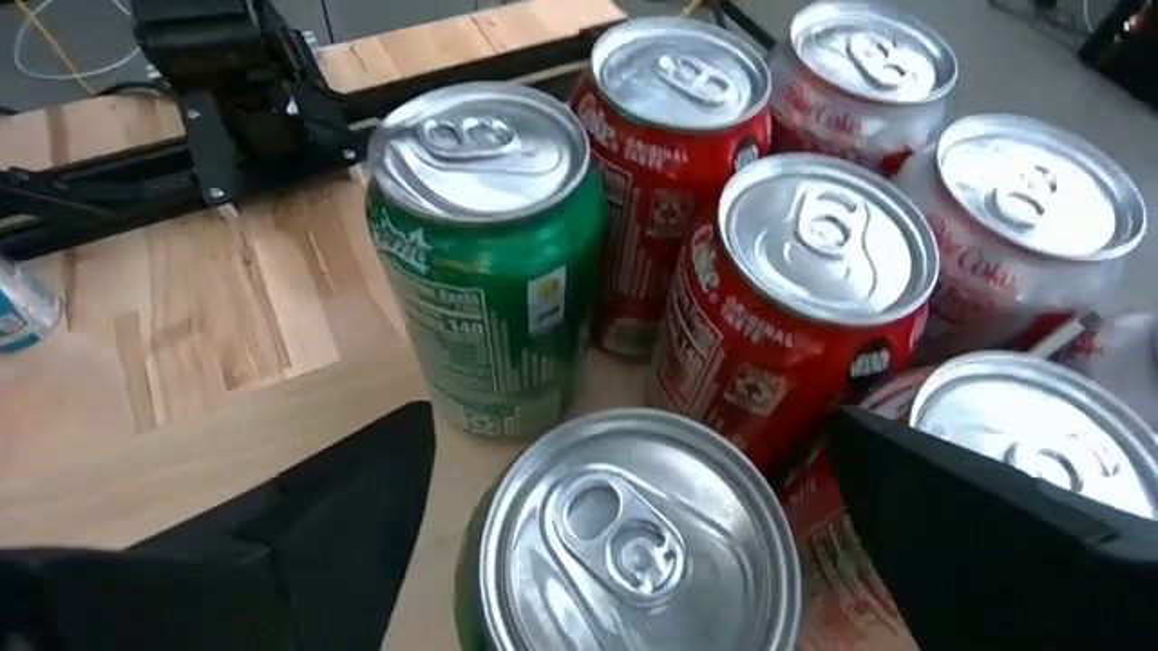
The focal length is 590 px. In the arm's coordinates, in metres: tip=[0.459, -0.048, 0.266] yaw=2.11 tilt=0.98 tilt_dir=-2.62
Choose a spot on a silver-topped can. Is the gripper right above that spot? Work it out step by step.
Silver-topped can: at (623, 525)
Where the gripper would land: (646, 426)
Offset right in the picture ~ -0.005 m
Offset up in the picture ~ -0.018 m
Picture right, in the arm's axes = (cos(yaw), sin(yaw)) = (cos(2.11), sin(2.11)) = (-0.513, 0.858)
Picture up, in the arm's axes = (-sin(yaw), cos(yaw)) = (-0.858, -0.513)
Move = offset right * picture right + offset up * picture up = -0.005 * (-0.513, 0.858) + (-0.018) * (-0.858, -0.513) = (0.018, 0.005) m
Target = tip + move = (0.459, -0.048) + (0.018, 0.005) = (0.477, -0.043) m
Length of the move = sqrt(0.018**2 + 0.005**2) = 0.019 m
Lined up (within 0.02 m)? 0.019 < 0.02, so yes
